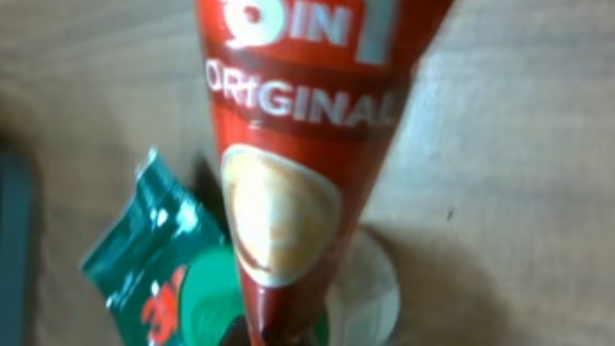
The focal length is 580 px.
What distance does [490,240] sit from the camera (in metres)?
0.252

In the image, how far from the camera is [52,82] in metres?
0.478

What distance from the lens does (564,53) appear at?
228mm

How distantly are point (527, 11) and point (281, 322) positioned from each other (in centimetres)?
20.2

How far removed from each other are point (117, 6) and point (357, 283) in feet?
0.947

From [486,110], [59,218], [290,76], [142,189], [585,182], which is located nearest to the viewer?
[290,76]

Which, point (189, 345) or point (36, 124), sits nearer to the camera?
point (189, 345)

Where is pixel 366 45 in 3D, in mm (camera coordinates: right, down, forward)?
(6, -14, 62)

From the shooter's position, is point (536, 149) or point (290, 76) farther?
point (536, 149)

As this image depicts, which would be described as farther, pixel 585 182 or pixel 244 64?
pixel 585 182

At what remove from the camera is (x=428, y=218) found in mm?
269

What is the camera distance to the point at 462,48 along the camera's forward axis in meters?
0.254

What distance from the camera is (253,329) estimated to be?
7.9 centimetres

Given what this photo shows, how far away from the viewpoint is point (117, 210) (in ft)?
1.396

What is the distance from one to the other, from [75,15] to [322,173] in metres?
0.448

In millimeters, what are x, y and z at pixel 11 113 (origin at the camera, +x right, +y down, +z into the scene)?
(-284, -56, 528)

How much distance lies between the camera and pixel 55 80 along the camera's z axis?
1.552 feet

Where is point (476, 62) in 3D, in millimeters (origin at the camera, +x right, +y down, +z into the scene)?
(73, -48, 250)

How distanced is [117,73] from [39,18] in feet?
0.439

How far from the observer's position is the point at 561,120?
23.1cm

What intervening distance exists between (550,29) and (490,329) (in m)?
0.128

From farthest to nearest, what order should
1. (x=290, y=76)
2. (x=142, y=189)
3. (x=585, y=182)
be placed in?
(x=142, y=189)
(x=585, y=182)
(x=290, y=76)
